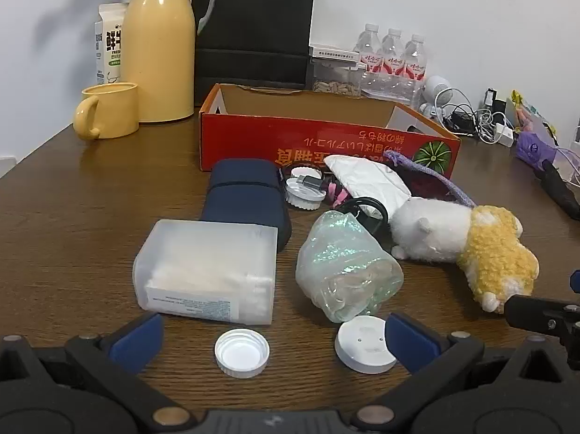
In the depth comparison of the counter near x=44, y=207 and the translucent cotton swab box, the closer one is the translucent cotton swab box.
The white bottle cap near x=242, y=351 and the navy case near x=247, y=202 sit about 5in from each other.
When the navy case and the white round lid are compared by camera distance, the farther is the navy case.
Straight-line distance, the counter to the translucent cotton swab box near x=209, y=272: 9in.
